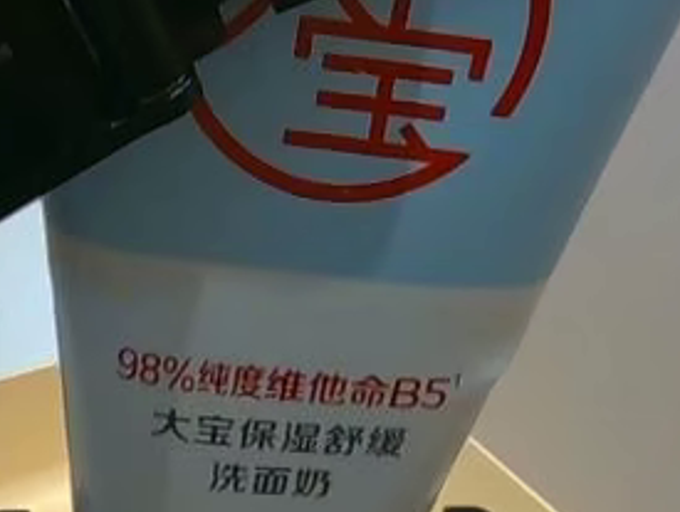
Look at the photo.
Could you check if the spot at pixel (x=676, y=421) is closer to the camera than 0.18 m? No.
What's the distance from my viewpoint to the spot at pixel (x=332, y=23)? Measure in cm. 11 cm.
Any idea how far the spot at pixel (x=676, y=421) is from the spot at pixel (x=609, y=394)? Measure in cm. 3 cm.
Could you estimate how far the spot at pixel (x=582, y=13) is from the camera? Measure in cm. 11 cm.
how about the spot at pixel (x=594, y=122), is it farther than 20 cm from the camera No.
